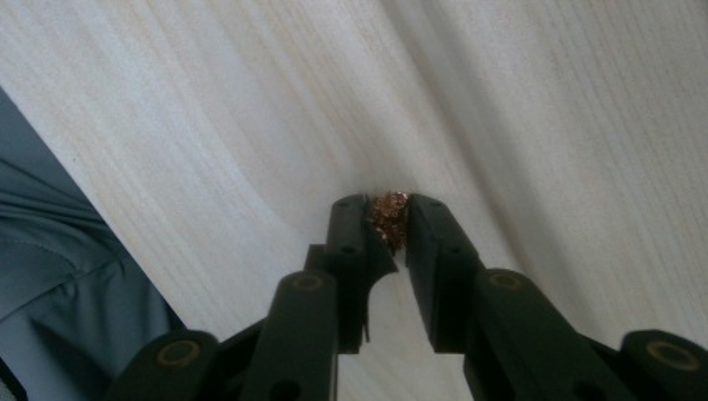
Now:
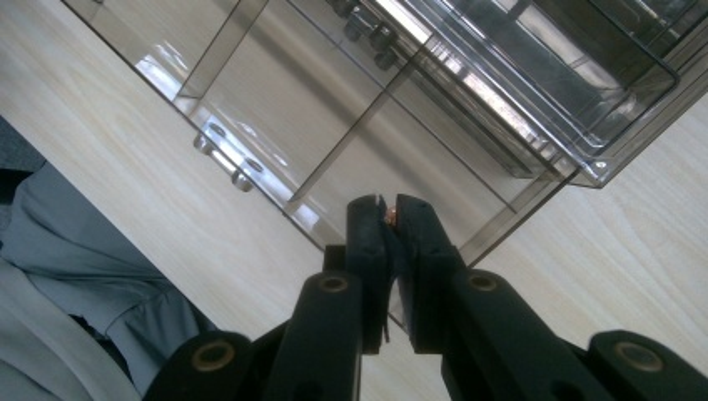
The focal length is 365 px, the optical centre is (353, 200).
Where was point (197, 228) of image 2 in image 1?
[246, 191]
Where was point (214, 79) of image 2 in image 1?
out of view
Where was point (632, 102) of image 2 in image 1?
out of view
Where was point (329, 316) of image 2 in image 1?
on the gripper
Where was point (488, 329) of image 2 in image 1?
on the gripper
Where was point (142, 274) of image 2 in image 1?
[78, 213]
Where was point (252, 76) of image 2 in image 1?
out of view
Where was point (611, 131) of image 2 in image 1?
out of view
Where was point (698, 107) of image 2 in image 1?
out of view
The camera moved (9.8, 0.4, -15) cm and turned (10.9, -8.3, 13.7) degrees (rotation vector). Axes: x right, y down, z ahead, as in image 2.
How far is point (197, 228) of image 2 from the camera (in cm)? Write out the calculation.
In image 1: (246, 191)
Lens distortion: small
With the camera's turn undone = (246, 191) rotated by (-10.9, 8.3, -13.7) degrees = (309, 279)
Disparity in x = 309 - 197 = 112 px
Pixels from centre = 309 - 353 = -44 px
Depth = (focal length · move right - pixels from centre · move ahead) / disparity = (365 · 9.8 - (-44) · (-15)) / 112 = (3577 - 660) / 112 = 2917 / 112 = 26.0 cm
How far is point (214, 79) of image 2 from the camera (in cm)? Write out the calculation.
In image 1: out of view, so can't triangulate
Depth by eye ≈ 24.7 cm
